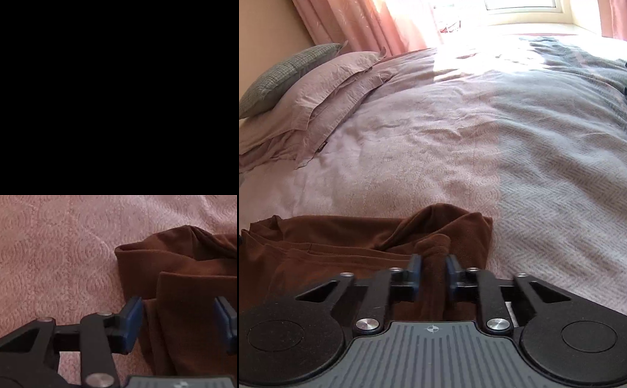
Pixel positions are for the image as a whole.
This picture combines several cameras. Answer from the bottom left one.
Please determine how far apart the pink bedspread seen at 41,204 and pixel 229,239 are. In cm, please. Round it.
16
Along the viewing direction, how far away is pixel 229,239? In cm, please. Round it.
21
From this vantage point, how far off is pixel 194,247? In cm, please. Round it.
22
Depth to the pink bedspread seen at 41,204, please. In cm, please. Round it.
22
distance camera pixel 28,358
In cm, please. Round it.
8
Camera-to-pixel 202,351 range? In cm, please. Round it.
16
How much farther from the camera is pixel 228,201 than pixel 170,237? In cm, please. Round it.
4
